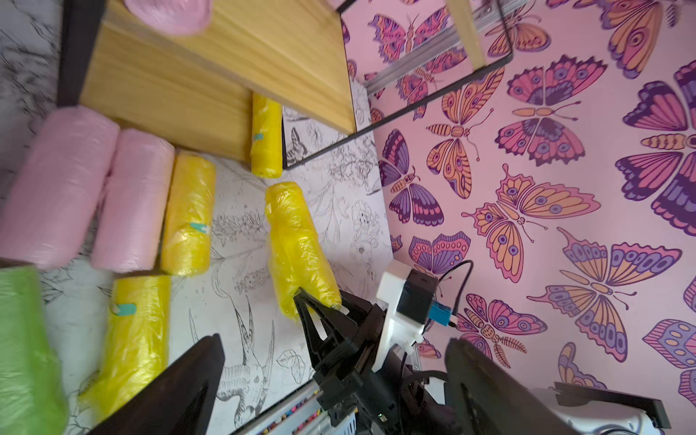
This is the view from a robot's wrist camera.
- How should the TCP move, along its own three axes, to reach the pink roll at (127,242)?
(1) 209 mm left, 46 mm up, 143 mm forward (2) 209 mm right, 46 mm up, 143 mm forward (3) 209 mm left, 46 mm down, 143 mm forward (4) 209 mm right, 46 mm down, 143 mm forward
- (3)
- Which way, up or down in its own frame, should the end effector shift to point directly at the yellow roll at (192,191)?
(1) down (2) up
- (1)
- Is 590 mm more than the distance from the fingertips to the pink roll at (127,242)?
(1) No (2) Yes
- (2)
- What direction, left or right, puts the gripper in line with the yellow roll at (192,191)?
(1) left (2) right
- (1)
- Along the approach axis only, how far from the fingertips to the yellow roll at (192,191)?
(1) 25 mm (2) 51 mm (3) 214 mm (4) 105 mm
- (3)
